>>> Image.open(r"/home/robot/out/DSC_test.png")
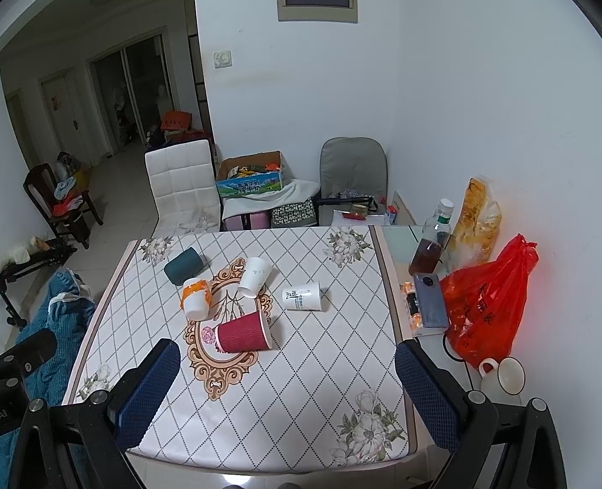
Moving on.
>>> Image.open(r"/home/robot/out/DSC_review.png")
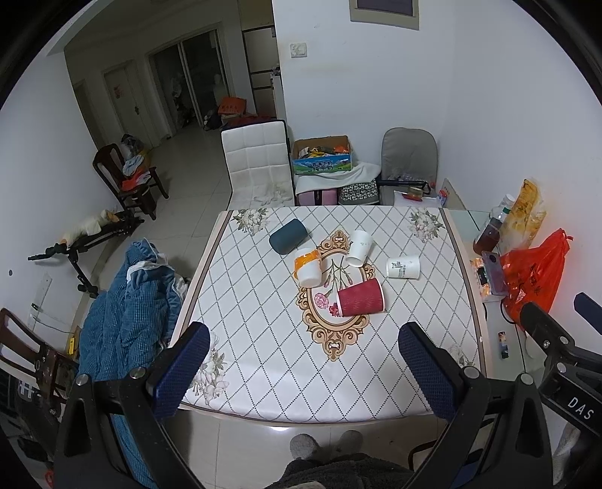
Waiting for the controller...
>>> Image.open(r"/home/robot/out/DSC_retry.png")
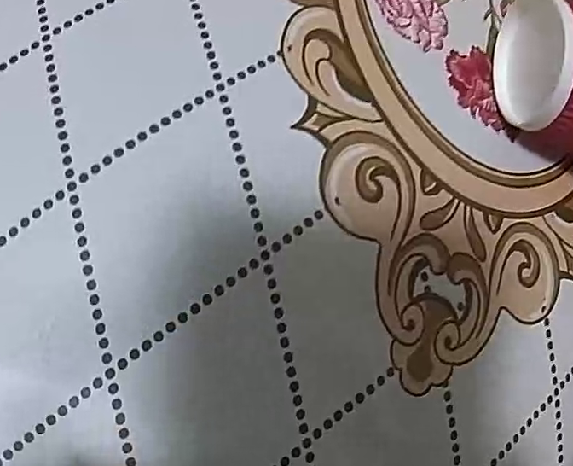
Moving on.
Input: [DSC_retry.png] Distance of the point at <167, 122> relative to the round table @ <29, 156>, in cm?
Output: 4.9 cm.
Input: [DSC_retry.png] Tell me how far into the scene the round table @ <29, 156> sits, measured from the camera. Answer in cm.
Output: 16.4 cm.
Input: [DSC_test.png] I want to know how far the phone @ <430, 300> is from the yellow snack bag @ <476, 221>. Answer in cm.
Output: 23.2 cm.
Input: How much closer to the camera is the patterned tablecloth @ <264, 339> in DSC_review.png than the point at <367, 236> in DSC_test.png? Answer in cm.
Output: 28.4 cm.
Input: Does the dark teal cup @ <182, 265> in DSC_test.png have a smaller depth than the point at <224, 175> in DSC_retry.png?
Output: No.
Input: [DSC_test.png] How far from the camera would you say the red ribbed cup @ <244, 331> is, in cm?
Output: 51.1 cm.
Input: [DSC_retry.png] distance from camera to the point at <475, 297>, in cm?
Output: 19.5 cm.
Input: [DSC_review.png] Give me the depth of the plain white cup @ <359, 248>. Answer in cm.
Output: 64.0 cm.
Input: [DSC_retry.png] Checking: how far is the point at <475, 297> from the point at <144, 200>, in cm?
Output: 12.7 cm.
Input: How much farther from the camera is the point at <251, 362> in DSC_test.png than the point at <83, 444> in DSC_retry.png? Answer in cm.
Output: 38.2 cm.
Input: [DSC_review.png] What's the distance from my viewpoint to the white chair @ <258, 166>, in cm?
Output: 136.5 cm.
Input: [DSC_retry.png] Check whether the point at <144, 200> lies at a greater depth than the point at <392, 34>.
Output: No.
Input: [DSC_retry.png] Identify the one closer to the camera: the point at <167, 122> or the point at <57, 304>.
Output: The point at <57, 304>.
